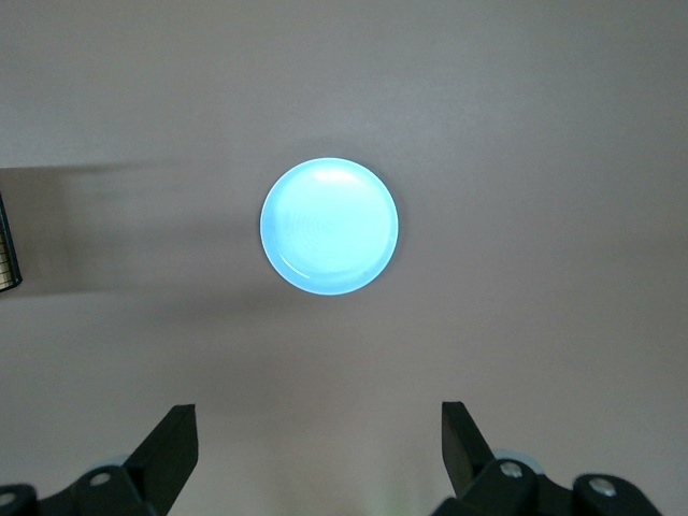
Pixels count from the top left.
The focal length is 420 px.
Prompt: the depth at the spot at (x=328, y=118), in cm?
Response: 54.3

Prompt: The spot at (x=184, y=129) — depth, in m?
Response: 0.539

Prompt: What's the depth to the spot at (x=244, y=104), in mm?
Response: 535

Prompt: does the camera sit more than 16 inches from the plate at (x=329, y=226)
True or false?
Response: true

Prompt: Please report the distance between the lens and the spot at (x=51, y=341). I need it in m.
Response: 0.593

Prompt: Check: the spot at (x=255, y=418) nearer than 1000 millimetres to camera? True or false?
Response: true

